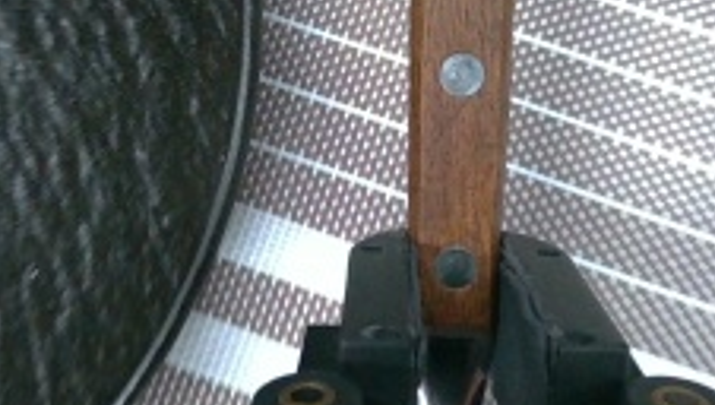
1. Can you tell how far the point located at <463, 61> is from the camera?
3.3 inches
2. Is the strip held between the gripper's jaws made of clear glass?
No, the strip between the jaws looks like brown wood.
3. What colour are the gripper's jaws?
The gripper's jaws are black.
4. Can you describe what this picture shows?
A black gripper holds a brown wooden piece with two round metal rivets above a woven, striped surface, with a dark, curved-edged object on the left.
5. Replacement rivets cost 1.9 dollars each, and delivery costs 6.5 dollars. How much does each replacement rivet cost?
Each replacement rivet costs 1.9 dollars.
